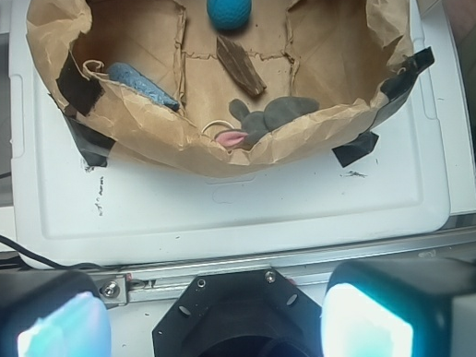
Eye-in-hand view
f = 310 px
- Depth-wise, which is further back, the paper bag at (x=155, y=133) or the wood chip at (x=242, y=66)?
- The wood chip
